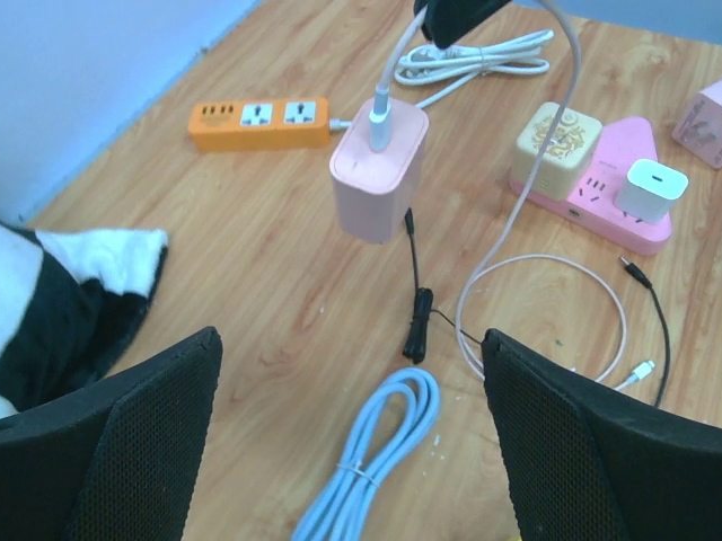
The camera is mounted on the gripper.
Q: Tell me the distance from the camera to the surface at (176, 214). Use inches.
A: Roughly 20.4 in.
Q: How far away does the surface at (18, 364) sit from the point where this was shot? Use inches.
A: Roughly 13.8 in.
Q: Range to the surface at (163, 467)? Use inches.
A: Roughly 4.1 in.
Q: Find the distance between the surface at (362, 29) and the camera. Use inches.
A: Roughly 26.3 in.
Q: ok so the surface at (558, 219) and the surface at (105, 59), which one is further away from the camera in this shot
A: The surface at (105, 59).
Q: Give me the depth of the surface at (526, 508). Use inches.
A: Roughly 4.3 in.
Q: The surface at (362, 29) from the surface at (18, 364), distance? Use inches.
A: Roughly 22.5 in.
